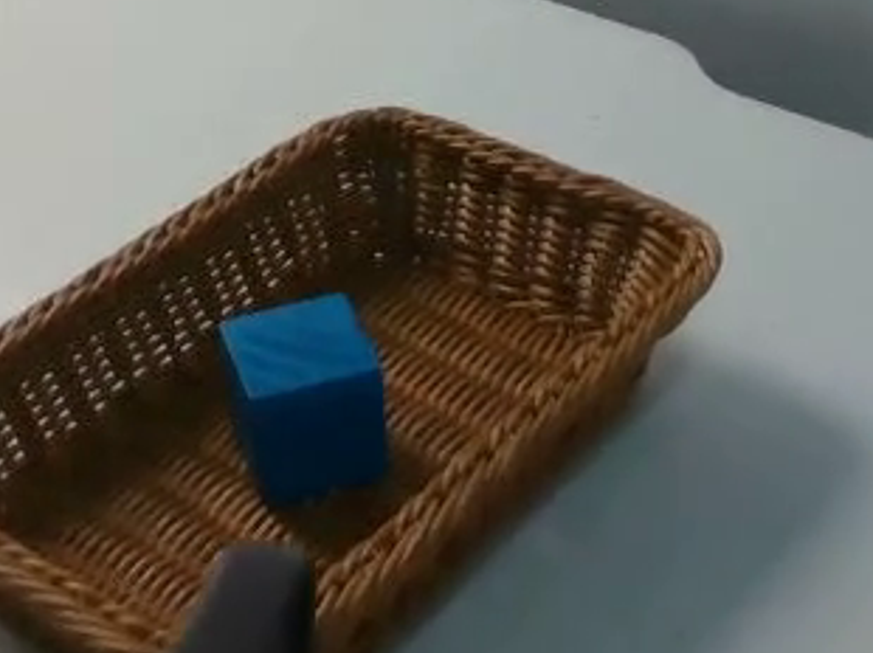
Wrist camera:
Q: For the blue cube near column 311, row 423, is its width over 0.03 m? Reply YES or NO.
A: YES
